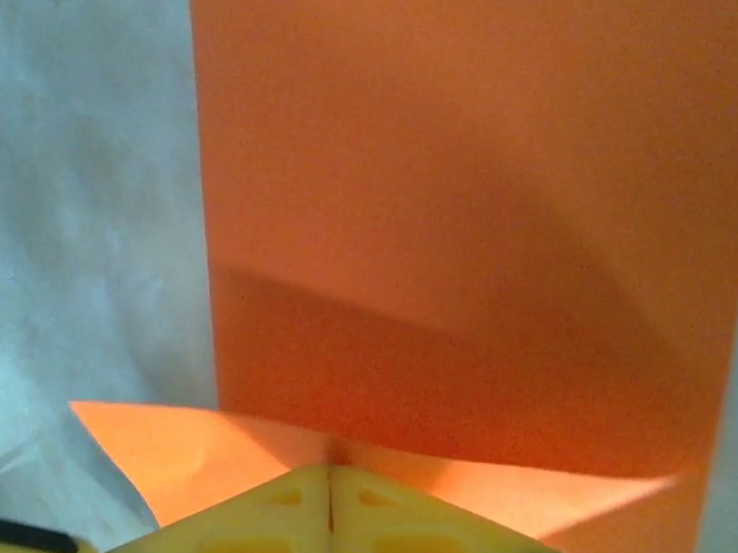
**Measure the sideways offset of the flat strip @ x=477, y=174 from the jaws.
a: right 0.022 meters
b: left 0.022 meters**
a

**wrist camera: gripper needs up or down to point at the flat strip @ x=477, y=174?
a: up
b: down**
a

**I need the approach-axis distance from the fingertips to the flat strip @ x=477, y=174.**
0.016 meters

